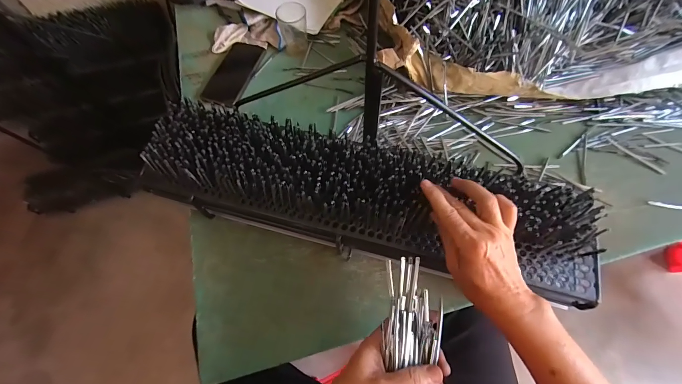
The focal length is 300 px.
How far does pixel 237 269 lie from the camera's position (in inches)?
17.89

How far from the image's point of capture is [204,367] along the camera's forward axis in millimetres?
404

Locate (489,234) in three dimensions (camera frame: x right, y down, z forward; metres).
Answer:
(0.143, 0.041, 0.290)

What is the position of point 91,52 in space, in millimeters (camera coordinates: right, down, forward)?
(-742, -415, 901)

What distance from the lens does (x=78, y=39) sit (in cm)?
86.6

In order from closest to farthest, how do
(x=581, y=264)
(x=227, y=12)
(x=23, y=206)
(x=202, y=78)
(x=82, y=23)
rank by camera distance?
(x=581, y=264), (x=202, y=78), (x=227, y=12), (x=82, y=23), (x=23, y=206)

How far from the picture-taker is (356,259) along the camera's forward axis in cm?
45.1

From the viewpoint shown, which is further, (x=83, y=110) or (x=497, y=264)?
(x=83, y=110)

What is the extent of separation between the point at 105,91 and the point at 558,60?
125.1cm

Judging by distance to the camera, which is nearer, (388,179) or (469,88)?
(388,179)

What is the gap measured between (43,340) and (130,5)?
106.9 cm

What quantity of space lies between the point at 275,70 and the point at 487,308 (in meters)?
0.562

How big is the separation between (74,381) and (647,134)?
1569mm

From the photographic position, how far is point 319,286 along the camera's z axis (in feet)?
1.495

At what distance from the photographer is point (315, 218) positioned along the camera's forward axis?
388 mm

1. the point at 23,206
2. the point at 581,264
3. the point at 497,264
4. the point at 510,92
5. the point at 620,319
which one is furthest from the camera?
the point at 23,206

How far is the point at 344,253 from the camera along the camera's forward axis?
447 mm

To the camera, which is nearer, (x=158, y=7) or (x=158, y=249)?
(x=158, y=7)

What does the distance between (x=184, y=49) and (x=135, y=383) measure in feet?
3.227

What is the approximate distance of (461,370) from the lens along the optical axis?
44.6 cm

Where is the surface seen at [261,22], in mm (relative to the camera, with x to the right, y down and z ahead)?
(-175, -373, 665)

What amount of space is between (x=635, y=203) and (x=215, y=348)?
2.198ft

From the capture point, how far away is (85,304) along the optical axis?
103.3 centimetres
